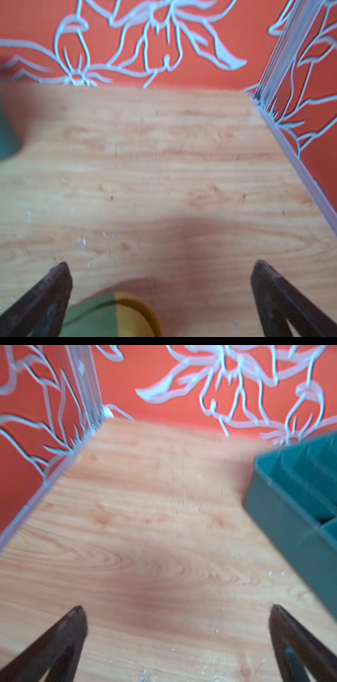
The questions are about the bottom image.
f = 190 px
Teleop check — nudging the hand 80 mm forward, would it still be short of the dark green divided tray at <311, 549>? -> Yep.
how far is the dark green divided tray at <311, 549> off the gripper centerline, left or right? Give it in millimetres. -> 161 mm right.
